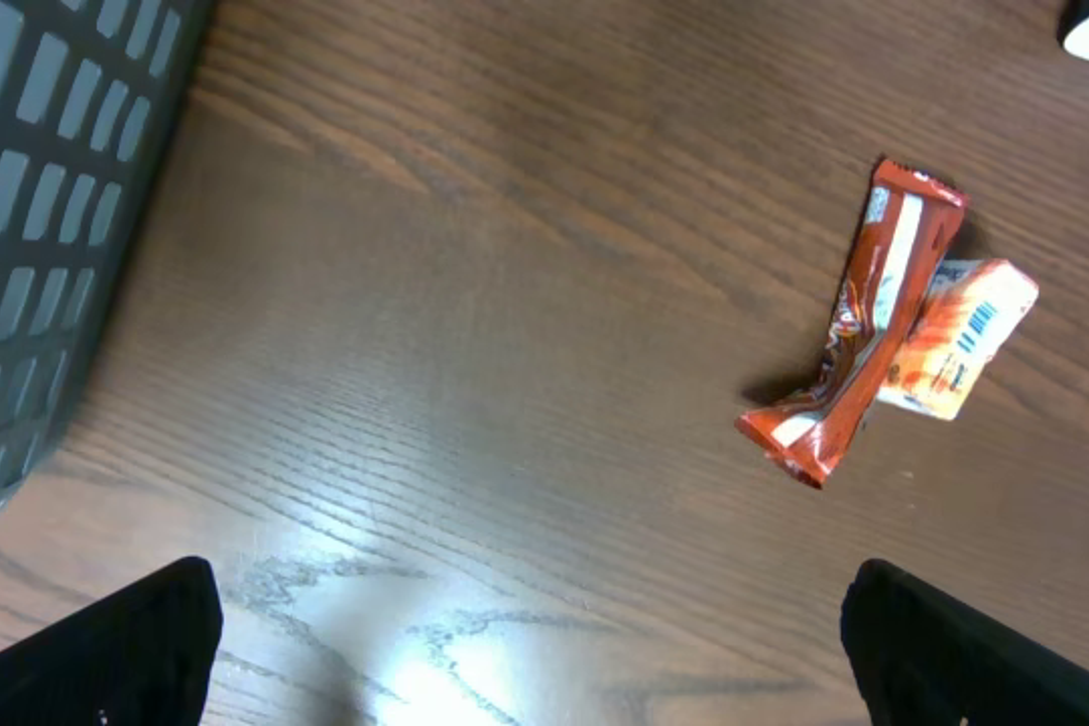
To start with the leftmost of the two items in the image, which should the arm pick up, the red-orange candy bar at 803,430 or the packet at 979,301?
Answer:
The red-orange candy bar.
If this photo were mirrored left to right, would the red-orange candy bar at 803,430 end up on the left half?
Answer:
Yes.
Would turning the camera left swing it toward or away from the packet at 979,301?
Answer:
Away from.
